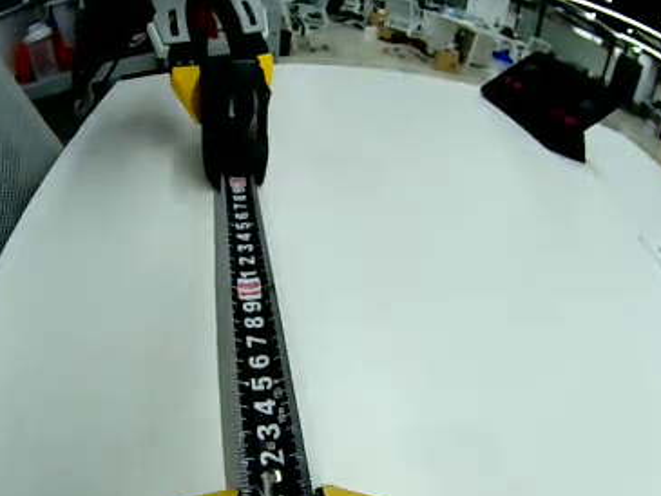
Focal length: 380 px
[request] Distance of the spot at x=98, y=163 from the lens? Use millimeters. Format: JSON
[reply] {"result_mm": 278}
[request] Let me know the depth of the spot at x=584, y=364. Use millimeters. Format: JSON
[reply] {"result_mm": 183}
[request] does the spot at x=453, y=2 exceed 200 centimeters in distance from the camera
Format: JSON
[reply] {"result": true}
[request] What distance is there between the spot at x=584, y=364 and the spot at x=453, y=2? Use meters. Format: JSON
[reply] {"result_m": 6.328}
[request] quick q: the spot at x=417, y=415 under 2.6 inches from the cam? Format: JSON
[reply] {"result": false}
